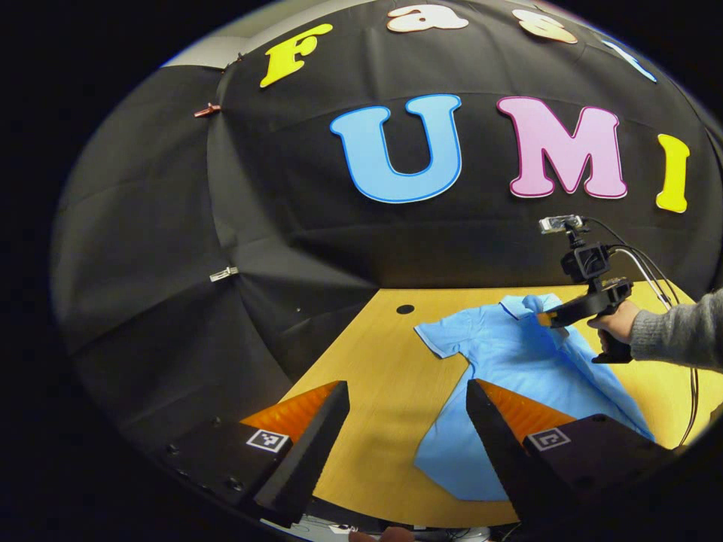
I need to know which of the spot at pixel x=523, y=299 and the spot at pixel x=446, y=433 is farther from the camera.
the spot at pixel x=523, y=299
From this vantage point, how far off is the spot at pixel x=239, y=257? No need to be exact.
~71 centimetres
please estimate depth for the spot at pixel x=260, y=183
No need to be exact.
~69 centimetres
What's the distance between the spot at pixel x=239, y=257 and the spot at pixel x=523, y=299? No need to be exact.
~84 centimetres
From the camera, how far is the spot at pixel x=259, y=175? No need to be exact.
~68 centimetres
how far away is the spot at pixel x=309, y=110 from the camera in this shot
No need to be exact.
~54 centimetres
In this photo, does the spot at pixel x=415, y=375 lie less than 89 centimetres from the point the shot was taken from?
yes
